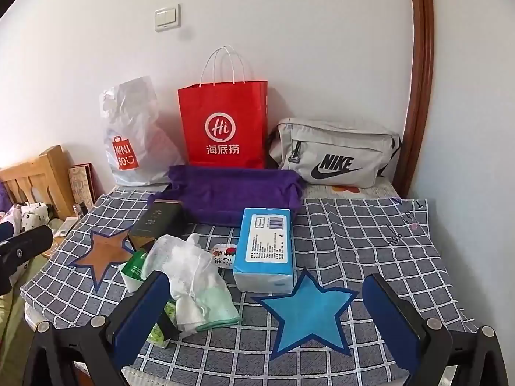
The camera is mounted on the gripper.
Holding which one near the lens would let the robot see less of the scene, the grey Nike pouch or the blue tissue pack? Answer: The grey Nike pouch.
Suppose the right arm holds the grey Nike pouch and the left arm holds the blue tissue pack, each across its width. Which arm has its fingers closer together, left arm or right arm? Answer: Left arm.
